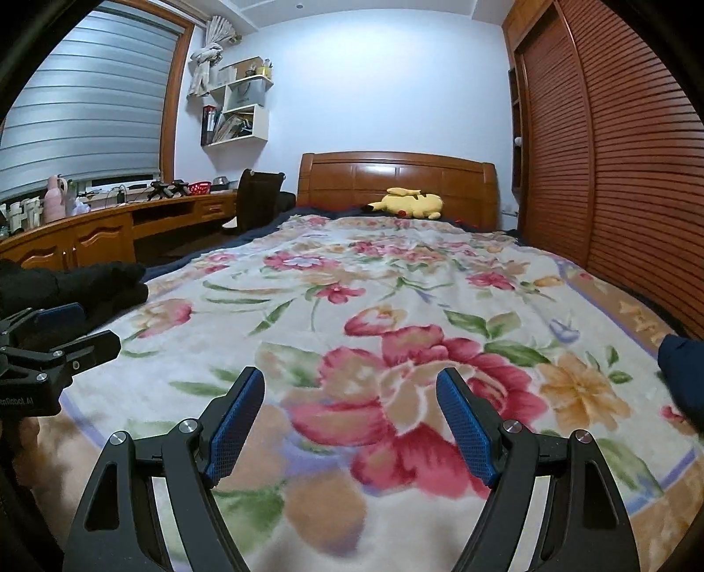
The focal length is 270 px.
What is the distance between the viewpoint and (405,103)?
62.88 inches

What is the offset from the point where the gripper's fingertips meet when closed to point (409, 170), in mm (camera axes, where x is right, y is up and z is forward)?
(377, 860, 1548)

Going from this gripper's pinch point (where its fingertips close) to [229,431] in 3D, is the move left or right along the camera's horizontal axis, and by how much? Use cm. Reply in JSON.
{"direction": "left", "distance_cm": 4.0}

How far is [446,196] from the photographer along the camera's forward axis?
165.4 cm

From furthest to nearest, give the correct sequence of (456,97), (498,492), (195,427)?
1. (456,97)
2. (195,427)
3. (498,492)

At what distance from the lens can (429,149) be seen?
1.646 m

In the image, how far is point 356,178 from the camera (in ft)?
5.760

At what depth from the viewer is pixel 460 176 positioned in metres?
1.617

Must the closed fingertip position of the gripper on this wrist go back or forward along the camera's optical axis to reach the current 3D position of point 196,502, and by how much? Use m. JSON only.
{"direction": "back", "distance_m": 0.086}

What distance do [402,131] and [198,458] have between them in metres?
2.017

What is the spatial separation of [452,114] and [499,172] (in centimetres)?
52.3

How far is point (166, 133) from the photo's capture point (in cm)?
151.7

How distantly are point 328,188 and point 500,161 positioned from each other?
1.221m

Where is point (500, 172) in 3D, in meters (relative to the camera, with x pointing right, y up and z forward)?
(1.005, 0.843, 1.575)

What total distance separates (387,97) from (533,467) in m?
2.141

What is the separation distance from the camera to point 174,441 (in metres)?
0.061

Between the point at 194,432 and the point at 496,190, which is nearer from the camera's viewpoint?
the point at 194,432

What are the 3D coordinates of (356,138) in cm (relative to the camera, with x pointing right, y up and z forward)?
(3.1, 110.1, 172.6)

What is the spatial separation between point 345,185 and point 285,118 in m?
0.762

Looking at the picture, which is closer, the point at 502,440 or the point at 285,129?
the point at 502,440

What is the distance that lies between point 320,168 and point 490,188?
116.0 centimetres

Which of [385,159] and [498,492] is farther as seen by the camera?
[385,159]

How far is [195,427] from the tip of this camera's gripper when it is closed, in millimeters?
78

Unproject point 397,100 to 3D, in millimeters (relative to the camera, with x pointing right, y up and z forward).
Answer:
(320, 1383, 1602)

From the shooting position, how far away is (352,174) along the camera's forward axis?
69.20 inches

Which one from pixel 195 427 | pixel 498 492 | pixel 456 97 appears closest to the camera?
pixel 498 492

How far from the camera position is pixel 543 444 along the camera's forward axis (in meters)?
0.063
